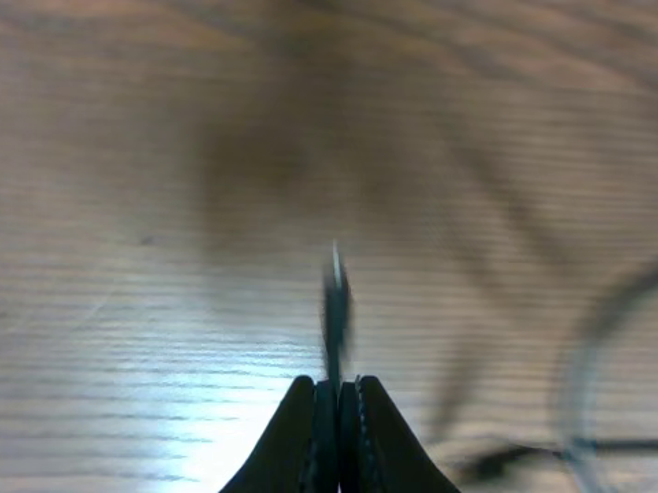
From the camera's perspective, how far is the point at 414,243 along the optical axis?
0.605 ft

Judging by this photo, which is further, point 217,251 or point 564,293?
point 564,293

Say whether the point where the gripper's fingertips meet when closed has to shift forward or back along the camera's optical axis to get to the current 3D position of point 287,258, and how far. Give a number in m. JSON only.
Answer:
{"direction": "forward", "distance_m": 0.081}

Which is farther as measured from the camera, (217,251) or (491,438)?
(491,438)

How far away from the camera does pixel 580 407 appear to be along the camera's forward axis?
0.201m

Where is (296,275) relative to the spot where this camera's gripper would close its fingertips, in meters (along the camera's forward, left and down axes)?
(0.082, 0.013, -0.022)

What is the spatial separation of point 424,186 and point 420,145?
1.7 cm

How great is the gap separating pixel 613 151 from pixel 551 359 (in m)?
0.099

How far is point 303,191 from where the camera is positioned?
17.6 centimetres

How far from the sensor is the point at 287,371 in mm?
178

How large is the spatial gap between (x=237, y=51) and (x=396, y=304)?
0.118 metres

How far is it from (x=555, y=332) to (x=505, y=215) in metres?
0.058

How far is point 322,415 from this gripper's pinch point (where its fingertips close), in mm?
16

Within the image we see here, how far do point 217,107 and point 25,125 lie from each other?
0.221ft

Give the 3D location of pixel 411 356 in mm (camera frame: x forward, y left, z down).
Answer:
(186, -35, 46)

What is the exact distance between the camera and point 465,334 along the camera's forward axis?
0.623 ft

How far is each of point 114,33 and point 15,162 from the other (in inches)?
2.29

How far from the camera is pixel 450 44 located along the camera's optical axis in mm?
184

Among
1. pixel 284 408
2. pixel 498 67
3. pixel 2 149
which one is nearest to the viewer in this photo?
pixel 284 408

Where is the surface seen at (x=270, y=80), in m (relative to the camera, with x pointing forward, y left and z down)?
(0.172, 0.022, -0.064)

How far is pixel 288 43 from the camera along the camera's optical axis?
0.567ft

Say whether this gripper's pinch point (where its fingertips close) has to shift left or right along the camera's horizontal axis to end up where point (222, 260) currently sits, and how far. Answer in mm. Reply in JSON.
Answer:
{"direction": "left", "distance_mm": 41}

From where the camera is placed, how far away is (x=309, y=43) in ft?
0.571

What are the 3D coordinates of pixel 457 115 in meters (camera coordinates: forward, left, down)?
(0.185, -0.054, -0.055)

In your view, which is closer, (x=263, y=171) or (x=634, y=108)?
(x=263, y=171)

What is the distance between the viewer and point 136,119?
16.5cm

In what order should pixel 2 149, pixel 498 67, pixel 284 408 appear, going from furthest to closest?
1. pixel 498 67
2. pixel 2 149
3. pixel 284 408
